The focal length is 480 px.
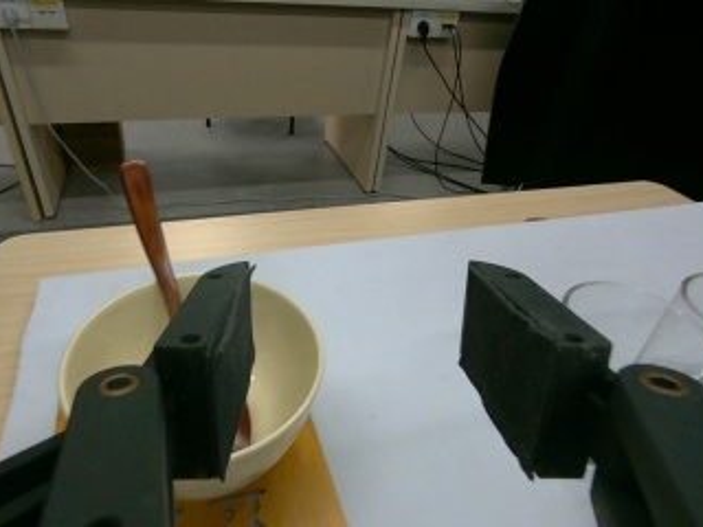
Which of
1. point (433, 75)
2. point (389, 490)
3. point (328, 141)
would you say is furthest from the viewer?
point (328, 141)

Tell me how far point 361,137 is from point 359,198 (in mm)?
249

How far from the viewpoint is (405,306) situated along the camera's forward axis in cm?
37.4

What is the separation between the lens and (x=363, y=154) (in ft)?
6.313

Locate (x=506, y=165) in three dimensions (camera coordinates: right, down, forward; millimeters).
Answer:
(541, -344, 1712)

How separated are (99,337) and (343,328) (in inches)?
6.54

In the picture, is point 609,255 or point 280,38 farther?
point 280,38

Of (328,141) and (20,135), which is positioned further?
(328,141)

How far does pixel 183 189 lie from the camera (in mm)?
1800

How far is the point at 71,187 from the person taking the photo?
171.9 centimetres

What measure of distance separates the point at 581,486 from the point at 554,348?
0.245 m

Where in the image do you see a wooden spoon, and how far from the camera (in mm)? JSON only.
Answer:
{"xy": [148, 227], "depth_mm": 264}

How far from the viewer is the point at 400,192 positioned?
6.487ft

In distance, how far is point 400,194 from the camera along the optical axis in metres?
1.965

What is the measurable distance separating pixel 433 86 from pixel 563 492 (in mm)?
1682

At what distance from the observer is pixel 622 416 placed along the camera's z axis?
0.217 feet

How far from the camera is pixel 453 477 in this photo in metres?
0.264

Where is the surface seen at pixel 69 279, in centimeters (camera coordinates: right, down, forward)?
(-21.9, 1.3, 35.4)
